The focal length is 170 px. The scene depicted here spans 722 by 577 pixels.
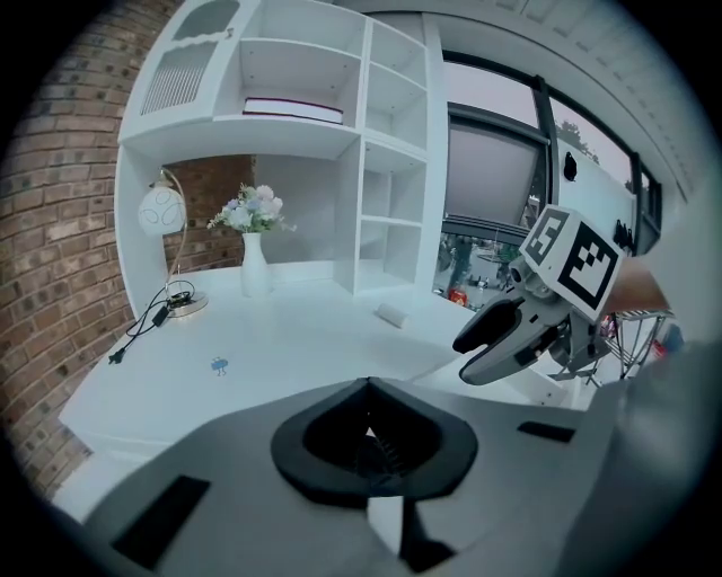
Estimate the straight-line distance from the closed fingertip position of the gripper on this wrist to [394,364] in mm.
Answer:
179

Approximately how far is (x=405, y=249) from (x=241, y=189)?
62.3 centimetres

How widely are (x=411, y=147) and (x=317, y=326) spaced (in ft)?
2.103

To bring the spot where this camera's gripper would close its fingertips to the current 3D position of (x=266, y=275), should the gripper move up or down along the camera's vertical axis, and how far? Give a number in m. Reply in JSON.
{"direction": "up", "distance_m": 0.106}

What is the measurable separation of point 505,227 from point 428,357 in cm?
120.5

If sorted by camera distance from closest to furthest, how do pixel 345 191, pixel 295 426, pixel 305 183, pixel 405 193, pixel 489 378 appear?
pixel 295 426
pixel 489 378
pixel 345 191
pixel 405 193
pixel 305 183

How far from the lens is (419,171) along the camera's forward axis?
55.4cm

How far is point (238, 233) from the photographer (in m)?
0.848

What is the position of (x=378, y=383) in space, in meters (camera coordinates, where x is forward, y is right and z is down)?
(0.096, 0.009, 0.056)

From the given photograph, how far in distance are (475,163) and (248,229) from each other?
55.69 inches

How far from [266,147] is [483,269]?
149.2 centimetres

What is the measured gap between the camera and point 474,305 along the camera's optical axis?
1110mm

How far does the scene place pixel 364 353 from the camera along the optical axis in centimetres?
29.6

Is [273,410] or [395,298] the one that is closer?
[273,410]

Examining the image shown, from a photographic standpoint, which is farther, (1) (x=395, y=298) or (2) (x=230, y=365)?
(1) (x=395, y=298)

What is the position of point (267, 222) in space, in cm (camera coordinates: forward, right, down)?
(44.5, -28.4, -20.5)

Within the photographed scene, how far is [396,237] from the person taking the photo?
0.737 m

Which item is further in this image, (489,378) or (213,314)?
(213,314)

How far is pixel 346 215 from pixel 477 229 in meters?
0.936

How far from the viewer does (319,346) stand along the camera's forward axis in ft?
0.996

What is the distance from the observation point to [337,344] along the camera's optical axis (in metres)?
0.316

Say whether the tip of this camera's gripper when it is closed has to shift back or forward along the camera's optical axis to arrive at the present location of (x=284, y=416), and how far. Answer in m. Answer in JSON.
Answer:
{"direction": "back", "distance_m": 0.049}

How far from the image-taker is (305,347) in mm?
298

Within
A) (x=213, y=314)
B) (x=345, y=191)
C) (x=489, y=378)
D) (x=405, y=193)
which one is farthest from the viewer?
(x=405, y=193)

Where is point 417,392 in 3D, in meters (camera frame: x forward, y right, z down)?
(0.083, 0.029, 0.055)

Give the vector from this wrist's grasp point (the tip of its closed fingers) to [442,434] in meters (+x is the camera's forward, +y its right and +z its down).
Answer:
(-0.062, 0.021, -0.001)

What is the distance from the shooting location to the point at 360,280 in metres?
0.698
